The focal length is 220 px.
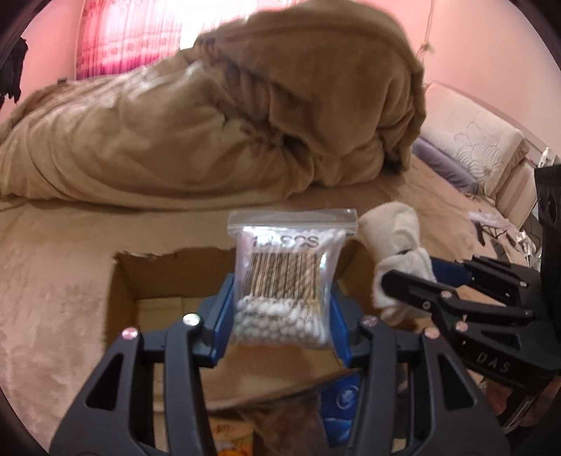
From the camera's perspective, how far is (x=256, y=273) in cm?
10.4

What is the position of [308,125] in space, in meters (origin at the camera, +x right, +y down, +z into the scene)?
(0.049, -0.167, 0.326)

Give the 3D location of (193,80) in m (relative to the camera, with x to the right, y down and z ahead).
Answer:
(-0.123, -0.211, 0.239)

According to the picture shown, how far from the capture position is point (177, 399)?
3.8 centimetres

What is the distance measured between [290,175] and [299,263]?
29.2 cm

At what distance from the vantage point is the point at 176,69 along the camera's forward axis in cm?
34.9

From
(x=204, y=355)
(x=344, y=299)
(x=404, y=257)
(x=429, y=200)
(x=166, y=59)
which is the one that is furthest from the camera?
(x=429, y=200)

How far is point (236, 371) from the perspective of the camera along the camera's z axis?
0.520 feet

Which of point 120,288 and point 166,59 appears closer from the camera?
point 120,288

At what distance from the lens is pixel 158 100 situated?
0.761 feet

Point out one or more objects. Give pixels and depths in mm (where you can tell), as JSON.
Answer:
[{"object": "open cardboard box", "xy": [121, 280], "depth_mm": 147}, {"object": "heaped tan duvet", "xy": [245, 116], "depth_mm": 321}, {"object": "pillow", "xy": [473, 140]}]

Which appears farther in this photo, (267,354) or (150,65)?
(150,65)

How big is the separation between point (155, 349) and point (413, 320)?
0.197 metres

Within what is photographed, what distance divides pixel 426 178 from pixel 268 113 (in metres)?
0.718

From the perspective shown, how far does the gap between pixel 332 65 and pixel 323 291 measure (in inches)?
10.26

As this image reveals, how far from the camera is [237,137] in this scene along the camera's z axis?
11.94 inches

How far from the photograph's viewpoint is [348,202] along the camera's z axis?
420 millimetres

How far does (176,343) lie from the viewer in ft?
0.197
